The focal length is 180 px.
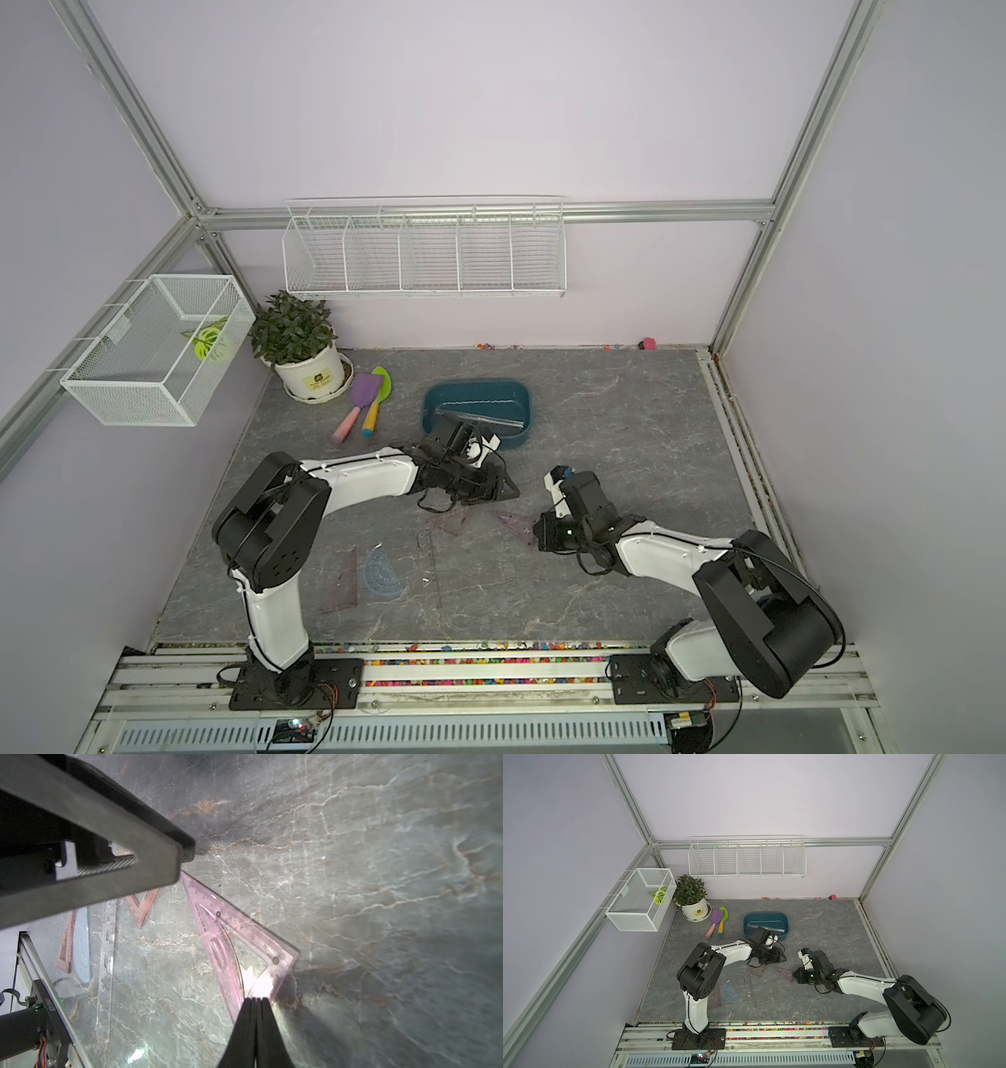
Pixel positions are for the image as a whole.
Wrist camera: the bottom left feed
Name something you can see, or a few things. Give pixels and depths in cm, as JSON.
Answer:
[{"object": "glossy pink triangle", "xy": [237, 944], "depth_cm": 12.3}]

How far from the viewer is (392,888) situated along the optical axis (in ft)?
0.27

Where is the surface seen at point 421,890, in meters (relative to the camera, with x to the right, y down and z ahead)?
(0.072, -0.008, 0.076)

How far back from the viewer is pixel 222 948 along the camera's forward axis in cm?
12.9

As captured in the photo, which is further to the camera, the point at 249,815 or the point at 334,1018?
the point at 249,815

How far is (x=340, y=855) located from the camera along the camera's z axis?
0.302 feet

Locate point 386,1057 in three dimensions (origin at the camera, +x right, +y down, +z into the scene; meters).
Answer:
(0.059, 0.060, 0.081)

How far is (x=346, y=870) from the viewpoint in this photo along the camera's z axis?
91 mm

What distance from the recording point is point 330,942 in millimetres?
94

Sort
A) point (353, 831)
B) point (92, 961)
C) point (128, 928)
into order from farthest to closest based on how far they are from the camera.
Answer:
point (92, 961) → point (128, 928) → point (353, 831)

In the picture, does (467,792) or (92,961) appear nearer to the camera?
(467,792)

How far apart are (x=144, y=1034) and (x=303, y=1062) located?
15.2 centimetres

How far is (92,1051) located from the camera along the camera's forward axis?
0.764 feet

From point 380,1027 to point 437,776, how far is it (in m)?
0.10

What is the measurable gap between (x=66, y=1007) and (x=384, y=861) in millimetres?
437

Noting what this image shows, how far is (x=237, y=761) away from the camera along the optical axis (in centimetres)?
12.9

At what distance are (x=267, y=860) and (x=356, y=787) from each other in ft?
0.18

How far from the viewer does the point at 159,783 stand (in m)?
0.18
